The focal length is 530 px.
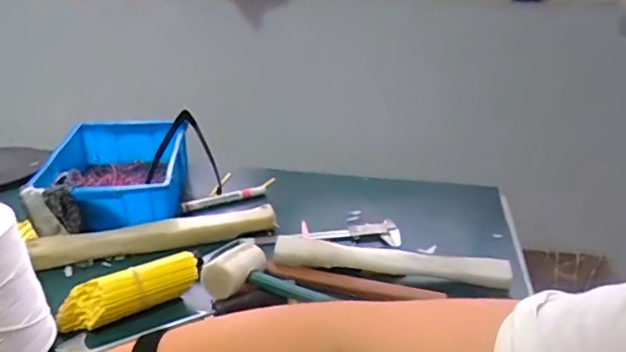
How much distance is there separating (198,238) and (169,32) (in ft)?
3.30

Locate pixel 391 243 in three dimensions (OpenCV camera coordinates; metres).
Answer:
(0.117, 0.100, 0.786)

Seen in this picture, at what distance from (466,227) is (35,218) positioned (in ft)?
2.08

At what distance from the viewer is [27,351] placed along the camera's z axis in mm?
521

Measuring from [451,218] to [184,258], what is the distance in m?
0.43

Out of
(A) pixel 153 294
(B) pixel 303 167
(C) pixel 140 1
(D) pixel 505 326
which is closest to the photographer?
(D) pixel 505 326

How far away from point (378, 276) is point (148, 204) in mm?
342

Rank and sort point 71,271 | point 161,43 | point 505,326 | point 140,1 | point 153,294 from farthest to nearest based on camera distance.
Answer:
1. point 161,43
2. point 140,1
3. point 71,271
4. point 153,294
5. point 505,326

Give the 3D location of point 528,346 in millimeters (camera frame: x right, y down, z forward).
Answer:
(107, 84, 260)

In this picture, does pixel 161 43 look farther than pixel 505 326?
Yes

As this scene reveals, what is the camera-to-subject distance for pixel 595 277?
1439 mm

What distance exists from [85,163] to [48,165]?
0.16 meters

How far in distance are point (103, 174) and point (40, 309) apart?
43.3 centimetres

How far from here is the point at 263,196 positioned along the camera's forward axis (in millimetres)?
904

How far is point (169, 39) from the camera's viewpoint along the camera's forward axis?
1.62 meters

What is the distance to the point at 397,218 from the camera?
0.87m

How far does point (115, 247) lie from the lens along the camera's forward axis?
733 millimetres

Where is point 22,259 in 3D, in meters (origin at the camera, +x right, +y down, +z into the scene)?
(-0.287, 0.083, 0.520)

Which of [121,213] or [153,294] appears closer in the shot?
[153,294]

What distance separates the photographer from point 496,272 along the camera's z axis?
66.2 centimetres

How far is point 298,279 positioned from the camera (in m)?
0.66

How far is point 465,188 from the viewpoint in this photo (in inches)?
35.98

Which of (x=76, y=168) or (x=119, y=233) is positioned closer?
(x=119, y=233)
